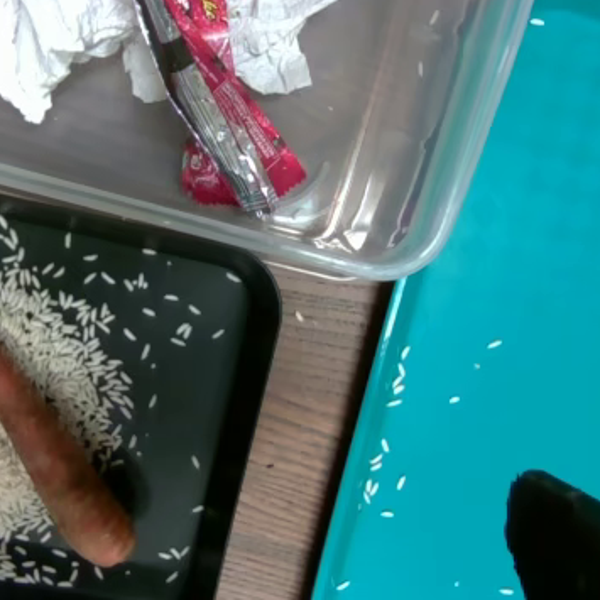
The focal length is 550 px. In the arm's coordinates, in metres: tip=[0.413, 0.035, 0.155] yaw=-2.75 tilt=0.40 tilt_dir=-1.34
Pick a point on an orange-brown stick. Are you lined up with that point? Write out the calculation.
Orange-brown stick: at (36, 438)
Where the gripper would land: (223, 348)
Error right in the image ≈ -0.079 m
Error up in the image ≈ -0.036 m
Image right, in the arm's axes = (cos(yaw), sin(yaw)) = (cos(-2.75), sin(-2.75)) = (-0.924, -0.382)
Image up, in the arm's axes = (-sin(yaw), cos(yaw)) = (0.382, -0.924)
Move = error right × image right + error up × image up = -0.079 × (-0.924, -0.382) + (-0.036) × (0.382, -0.924) = (0.059, 0.063) m
Goal = tip + move = (0.413, 0.035) + (0.059, 0.063) = (0.472, 0.098) m
Length of the move = √(0.059² + 0.063²) = 0.086 m
Lined up (within 0.02 m)? 0.086 ≥ 0.02, so no
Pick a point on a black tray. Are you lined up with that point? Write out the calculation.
Black tray: at (215, 364)
Where the gripper would land: (223, 348)
Error right in the image ≈ -0.003 m
Error up in the image ≈ -0.008 m
Image right, in the arm's axes = (cos(yaw), sin(yaw)) = (cos(-2.75), sin(-2.75)) = (-0.924, -0.382)
Image up, in the arm's axes = (-sin(yaw), cos(yaw)) = (0.382, -0.924)
Move = error right × image right + error up × image up = -0.003 × (-0.924, -0.382) + (-0.008) × (0.382, -0.924) = (0.000, 0.009) m
Goal = tip + move = (0.413, 0.035) + (0.000, 0.009) = (0.413, 0.044) m
Length of the move = √(0.000² + 0.009²) = 0.009 m
Lined up (within 0.02 m)? 0.009 < 0.02, so yes
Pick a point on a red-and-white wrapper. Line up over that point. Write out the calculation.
Red-and-white wrapper: at (222, 134)
Where the gripper would land: (223, 348)
Error right in the image ≈ -0.002 m
Error up in the image ≈ 0.086 m
Image right, in the arm's axes = (cos(yaw), sin(yaw)) = (cos(-2.75), sin(-2.75)) = (-0.924, -0.382)
Image up, in the arm's axes = (-sin(yaw), cos(yaw)) = (0.382, -0.924)
Move = error right × image right + error up × image up = -0.002 × (-0.924, -0.382) + 0.086 × (0.382, -0.924) = (0.035, -0.079) m
Goal = tip + move = (0.413, 0.035) + (0.035, -0.079) = (0.448, -0.044) m
Length of the move = √(0.035² + (-0.079)²) = 0.086 m
Lined up before moving (within 0.02 m)? 0.086 ≥ 0.02, so no
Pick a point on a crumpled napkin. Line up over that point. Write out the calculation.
Crumpled napkin: at (29, 34)
Where the gripper would land: (223, 348)
Error right in the image ≈ -0.072 m
Error up in the image ≈ 0.121 m
Image right, in the arm's axes = (cos(yaw), sin(yaw)) = (cos(-2.75), sin(-2.75)) = (-0.924, -0.382)
Image up, in the arm's axes = (-sin(yaw), cos(yaw)) = (0.382, -0.924)
Move = error right × image right + error up × image up = -0.072 × (-0.924, -0.382) + 0.121 × (0.382, -0.924) = (0.113, -0.084) m
Goal = tip + move = (0.413, 0.035) + (0.113, -0.084) = (0.526, -0.049) m
Length of the move = √(0.113² + (-0.084)²) = 0.141 m
Lined up before moving (within 0.02 m)? 0.141 ≥ 0.02, so no
